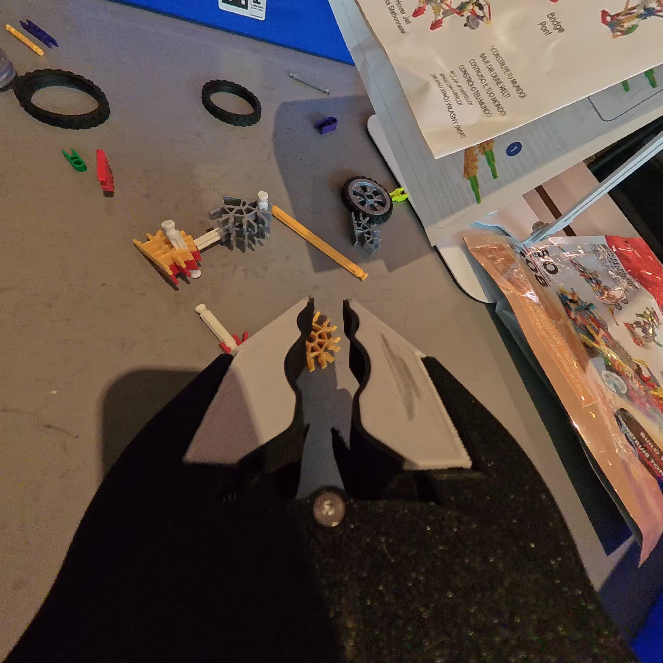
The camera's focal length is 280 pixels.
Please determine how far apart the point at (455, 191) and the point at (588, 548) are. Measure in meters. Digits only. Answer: 0.240
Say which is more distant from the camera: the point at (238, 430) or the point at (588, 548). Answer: point at (588, 548)
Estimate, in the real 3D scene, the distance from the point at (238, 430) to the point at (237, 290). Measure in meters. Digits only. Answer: 0.116
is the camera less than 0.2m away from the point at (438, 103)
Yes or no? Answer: yes
